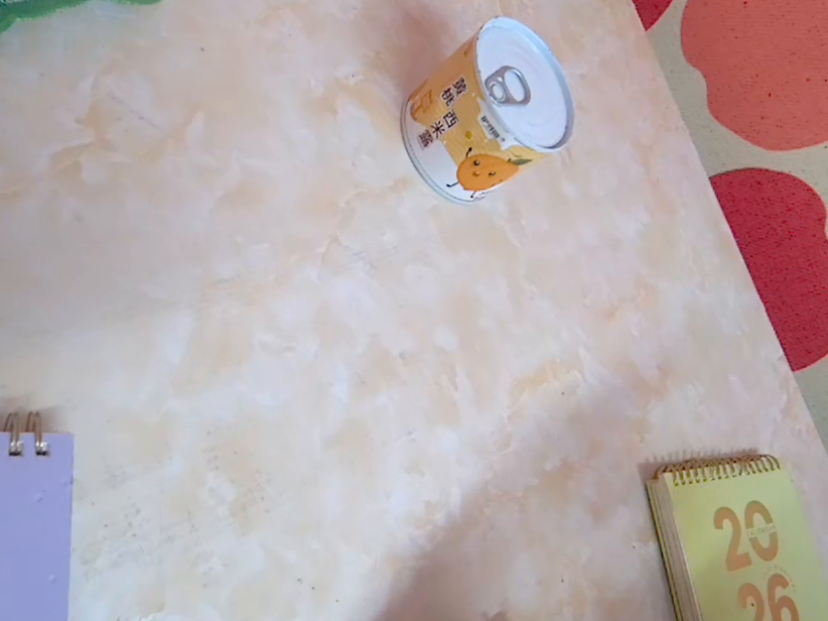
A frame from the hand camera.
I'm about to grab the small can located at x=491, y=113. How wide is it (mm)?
67 millimeters or so.
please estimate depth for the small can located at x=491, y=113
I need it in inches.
Roughly 13.6 inches.
